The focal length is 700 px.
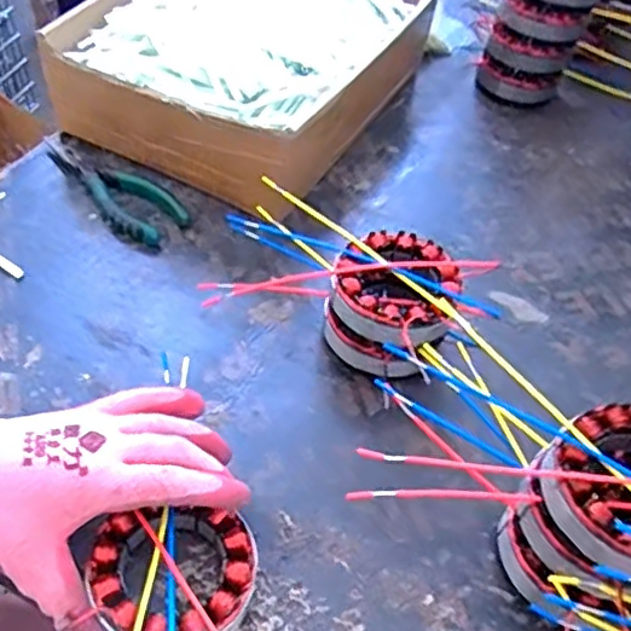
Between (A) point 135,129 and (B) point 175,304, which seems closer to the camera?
(B) point 175,304

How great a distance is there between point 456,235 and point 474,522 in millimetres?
269

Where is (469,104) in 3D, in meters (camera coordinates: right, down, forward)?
(0.158, -0.217, 0.742)

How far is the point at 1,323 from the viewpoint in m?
0.491

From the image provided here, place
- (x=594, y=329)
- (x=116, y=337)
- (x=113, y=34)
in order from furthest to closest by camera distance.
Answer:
1. (x=113, y=34)
2. (x=594, y=329)
3. (x=116, y=337)

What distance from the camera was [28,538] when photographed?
328 mm

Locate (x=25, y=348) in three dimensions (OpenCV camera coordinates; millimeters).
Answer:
(-200, 23, 476)

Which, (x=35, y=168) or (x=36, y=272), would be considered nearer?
(x=36, y=272)

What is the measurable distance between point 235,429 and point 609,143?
495 millimetres

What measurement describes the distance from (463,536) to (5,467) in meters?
0.260

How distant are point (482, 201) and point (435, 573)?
0.358 meters

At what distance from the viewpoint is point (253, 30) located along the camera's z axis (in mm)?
612

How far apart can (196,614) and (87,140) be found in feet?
1.396

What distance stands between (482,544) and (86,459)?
234 millimetres

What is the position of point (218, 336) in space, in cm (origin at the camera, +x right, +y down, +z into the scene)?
(-7.0, 1.5, 50.5)

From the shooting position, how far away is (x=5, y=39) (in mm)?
1263

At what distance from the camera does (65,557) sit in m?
0.335

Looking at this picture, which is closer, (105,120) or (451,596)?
(451,596)

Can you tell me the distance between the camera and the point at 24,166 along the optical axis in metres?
0.597

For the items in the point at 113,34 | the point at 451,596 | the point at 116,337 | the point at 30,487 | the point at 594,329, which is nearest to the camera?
the point at 30,487

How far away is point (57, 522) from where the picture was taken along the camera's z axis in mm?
332

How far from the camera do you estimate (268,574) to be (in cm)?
39.0

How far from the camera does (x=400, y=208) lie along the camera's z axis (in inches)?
24.71
